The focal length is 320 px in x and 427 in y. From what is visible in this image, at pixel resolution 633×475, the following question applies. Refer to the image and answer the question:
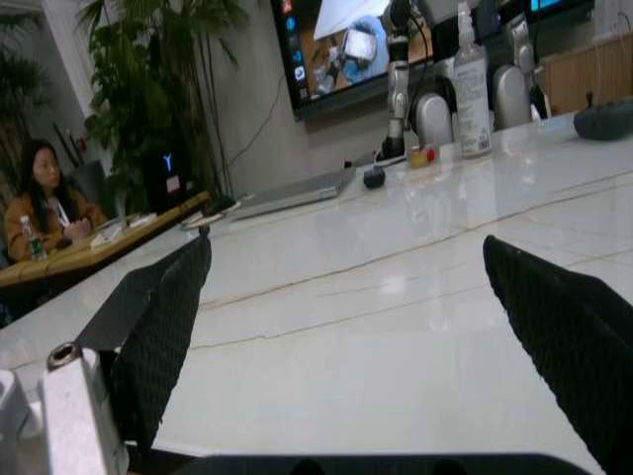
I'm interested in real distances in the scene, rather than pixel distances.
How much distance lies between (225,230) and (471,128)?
0.564m

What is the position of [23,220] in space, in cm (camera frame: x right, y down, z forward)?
(-148.3, -6.3, 164.9)

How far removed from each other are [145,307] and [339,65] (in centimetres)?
247.3

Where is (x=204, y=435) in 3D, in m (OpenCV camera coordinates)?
(-0.082, 0.114, 0.245)

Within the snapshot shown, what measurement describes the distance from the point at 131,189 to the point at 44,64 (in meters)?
1.667

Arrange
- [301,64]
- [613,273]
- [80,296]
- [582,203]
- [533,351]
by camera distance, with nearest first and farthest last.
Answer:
1. [533,351]
2. [613,273]
3. [582,203]
4. [80,296]
5. [301,64]

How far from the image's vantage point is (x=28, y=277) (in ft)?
4.633

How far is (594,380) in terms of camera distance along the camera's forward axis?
0.075m

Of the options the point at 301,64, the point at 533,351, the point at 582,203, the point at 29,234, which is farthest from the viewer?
the point at 301,64

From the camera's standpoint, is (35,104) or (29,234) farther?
(35,104)

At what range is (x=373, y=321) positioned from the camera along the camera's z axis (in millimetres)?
297

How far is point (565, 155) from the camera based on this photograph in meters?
0.497

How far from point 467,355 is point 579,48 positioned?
216.1 cm

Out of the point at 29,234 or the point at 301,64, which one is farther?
the point at 301,64

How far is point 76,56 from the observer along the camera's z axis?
2.687 meters

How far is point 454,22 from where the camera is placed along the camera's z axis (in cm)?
88.9

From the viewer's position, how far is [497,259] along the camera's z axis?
0.110m

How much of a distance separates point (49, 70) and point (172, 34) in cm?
173.3

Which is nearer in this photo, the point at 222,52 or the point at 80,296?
the point at 80,296

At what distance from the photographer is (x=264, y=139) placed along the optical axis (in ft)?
9.258

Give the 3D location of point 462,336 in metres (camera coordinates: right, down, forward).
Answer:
(0.116, 0.057, 0.244)

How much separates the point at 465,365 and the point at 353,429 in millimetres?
85

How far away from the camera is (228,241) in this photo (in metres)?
0.674
